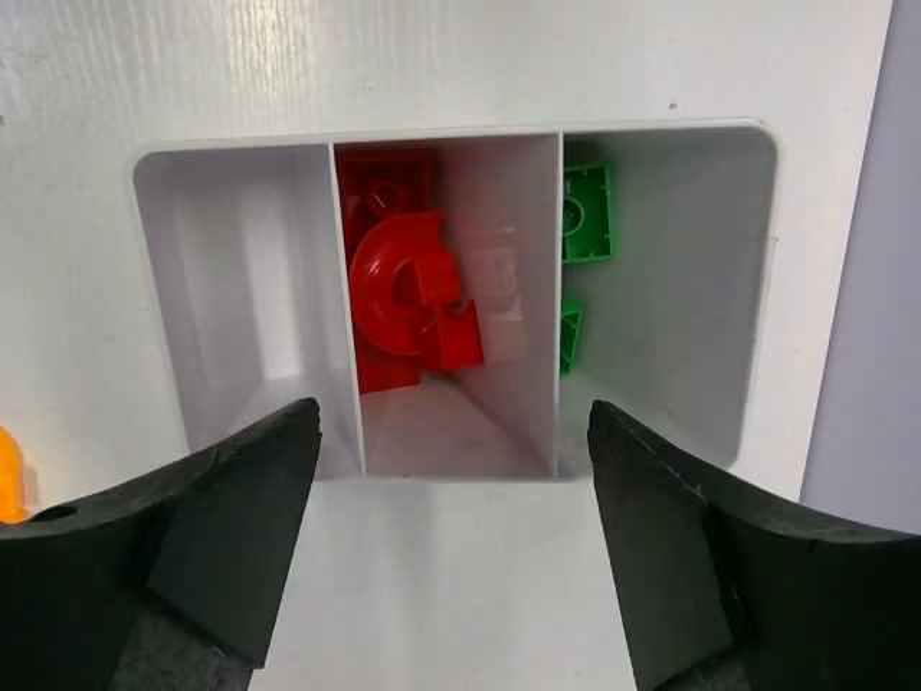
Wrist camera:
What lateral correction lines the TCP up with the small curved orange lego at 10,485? Left: 16.5 cm.
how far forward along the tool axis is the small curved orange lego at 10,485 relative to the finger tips Around 0.9 cm.
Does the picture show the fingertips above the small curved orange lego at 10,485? Yes.
